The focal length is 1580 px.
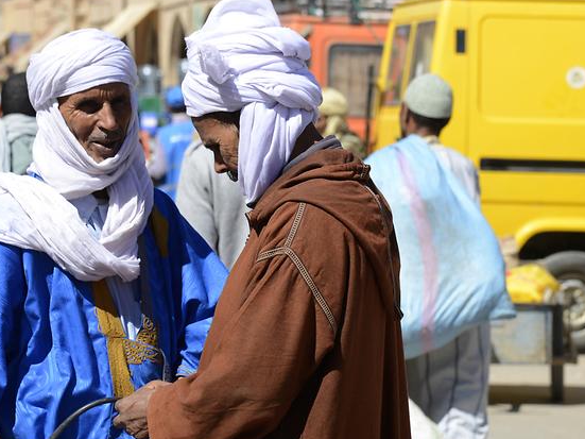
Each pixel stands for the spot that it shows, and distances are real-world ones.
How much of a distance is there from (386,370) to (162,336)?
0.59 meters

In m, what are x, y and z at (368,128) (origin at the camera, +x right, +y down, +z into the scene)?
(0.54, -0.65, 11.20)

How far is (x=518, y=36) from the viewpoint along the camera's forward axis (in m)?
10.4

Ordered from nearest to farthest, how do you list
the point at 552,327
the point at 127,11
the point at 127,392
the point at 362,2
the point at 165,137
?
the point at 127,392 < the point at 552,327 < the point at 165,137 < the point at 362,2 < the point at 127,11

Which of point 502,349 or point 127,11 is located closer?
point 502,349

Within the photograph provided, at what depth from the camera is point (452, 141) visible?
33.9 feet

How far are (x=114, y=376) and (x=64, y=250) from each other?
0.27 m

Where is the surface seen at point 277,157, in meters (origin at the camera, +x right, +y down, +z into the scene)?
(-0.03, -0.11, 2.82)

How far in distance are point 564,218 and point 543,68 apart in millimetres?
1026

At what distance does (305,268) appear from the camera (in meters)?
2.66

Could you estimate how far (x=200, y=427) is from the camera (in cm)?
272

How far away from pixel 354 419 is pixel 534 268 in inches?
258

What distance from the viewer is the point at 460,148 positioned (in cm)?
1031

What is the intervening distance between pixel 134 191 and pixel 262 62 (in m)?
0.60

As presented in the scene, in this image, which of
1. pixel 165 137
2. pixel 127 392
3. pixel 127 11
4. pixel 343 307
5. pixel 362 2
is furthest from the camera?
pixel 127 11

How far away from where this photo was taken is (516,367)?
1038cm

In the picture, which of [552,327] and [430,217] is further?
[552,327]

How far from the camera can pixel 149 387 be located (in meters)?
2.96

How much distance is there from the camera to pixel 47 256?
3.19 meters

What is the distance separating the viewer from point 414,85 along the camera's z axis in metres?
6.05

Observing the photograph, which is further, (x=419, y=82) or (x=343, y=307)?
(x=419, y=82)

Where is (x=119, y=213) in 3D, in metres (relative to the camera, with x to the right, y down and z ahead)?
(-0.36, -0.01, 3.26)

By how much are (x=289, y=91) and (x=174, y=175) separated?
7.94 meters
